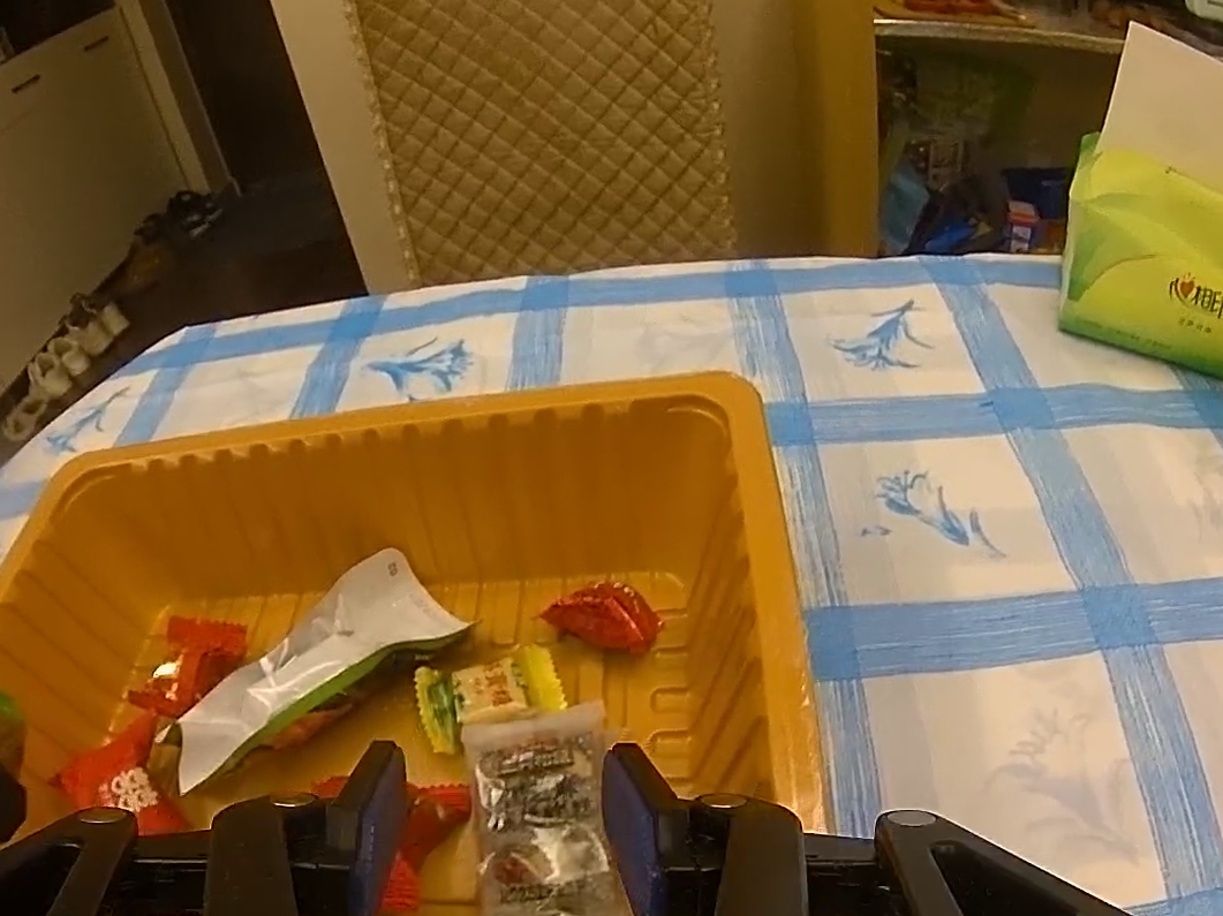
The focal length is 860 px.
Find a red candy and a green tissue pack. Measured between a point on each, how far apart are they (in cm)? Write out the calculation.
Red candy: pixel (604, 614), depth: about 27.3 cm
Green tissue pack: pixel (1174, 271), depth: about 29.1 cm
Offset in the image plane: about 31.4 cm
Depth offset = 29.1 - 27.3 = 1.8 cm
Straight-line distance = sqrt(offset in the image plane^2 + depth offset^2) = sqrt(31.4^2 + 1.8^2) = 31.5 cm
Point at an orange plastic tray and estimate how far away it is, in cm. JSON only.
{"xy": [514, 500], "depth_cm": 29.8}
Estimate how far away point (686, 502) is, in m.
0.281
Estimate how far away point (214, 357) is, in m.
0.492
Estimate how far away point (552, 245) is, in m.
1.052
